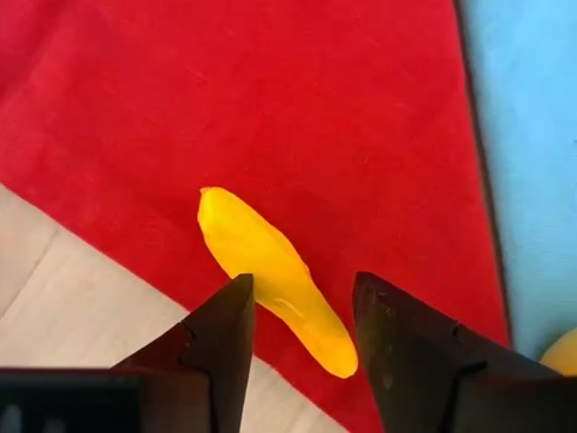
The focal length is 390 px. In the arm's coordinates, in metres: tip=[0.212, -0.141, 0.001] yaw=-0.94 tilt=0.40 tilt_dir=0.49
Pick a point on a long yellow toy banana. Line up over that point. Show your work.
Long yellow toy banana: pixel (273, 276)
Going straight down, the gripper lands at: (294, 289)
Gap right in the image ~ -0.006 m
Gap up in the image ~ 0.004 m
Image right, in the arm's axes = (cos(yaw), sin(yaw)) = (cos(-0.94), sin(-0.94)) = (0.590, -0.808)
Image up, in the arm's axes = (-sin(yaw), cos(yaw)) = (0.808, 0.590)
Move = gap right * image right + gap up * image up = -0.006 * (0.590, -0.808) + 0.004 * (0.808, 0.590) = (0.000, 0.007) m
Target = tip + move = (0.212, -0.141) + (0.000, 0.007) = (0.212, -0.134) m
Length of the move = sqrt(0.000**2 + 0.007**2) = 0.007 m
Lined up before moving (within 0.02 m)? 0.007 < 0.02, so yes
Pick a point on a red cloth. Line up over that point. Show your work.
Red cloth: pixel (230, 108)
Going straight down, the gripper lands at: (294, 289)
Gap right in the image ~ -0.018 m
Gap up in the image ~ 0.054 m
Image right, in the arm's axes = (cos(yaw), sin(yaw)) = (cos(-0.94), sin(-0.94)) = (0.590, -0.808)
Image up, in the arm's axes = (-sin(yaw), cos(yaw)) = (0.808, 0.590)
Move = gap right * image right + gap up * image up = -0.018 * (0.590, -0.808) + 0.054 * (0.808, 0.590) = (0.033, 0.046) m
Target = tip + move = (0.212, -0.141) + (0.033, 0.046) = (0.245, -0.095) m
Length of the move = sqrt(0.033**2 + 0.046**2) = 0.057 m
Lined up before moving (within 0.02 m)? 0.057 >= 0.02, so no
